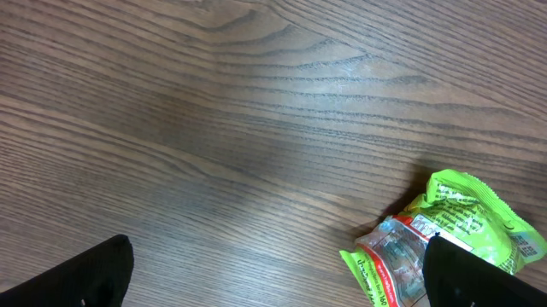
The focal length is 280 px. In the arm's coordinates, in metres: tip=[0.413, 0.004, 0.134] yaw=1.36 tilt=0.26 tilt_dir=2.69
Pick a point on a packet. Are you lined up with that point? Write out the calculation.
Packet: pixel (460, 211)
Spot straight below the gripper: (263, 160)
Offset right in the picture: about 0.150 m
Offset up in the picture: about -0.033 m
Picture right, in the arm's axes = (cos(yaw), sin(yaw)) = (cos(1.36), sin(1.36)) = (0.209, 0.978)
Picture up, in the arm's axes = (-sin(yaw), cos(yaw)) = (-0.978, 0.209)
Move = offset right * picture right + offset up * picture up = 0.150 * (0.209, 0.978) + (-0.033) * (-0.978, 0.209) = (0.064, 0.140) m
Goal = tip + move = (0.413, 0.004) + (0.064, 0.140) = (0.477, 0.144) m
Distance to move = sqrt(0.064^2 + 0.140^2) = 0.154 m
Lined up (within 0.02 m)? 0.154 >= 0.02, so no
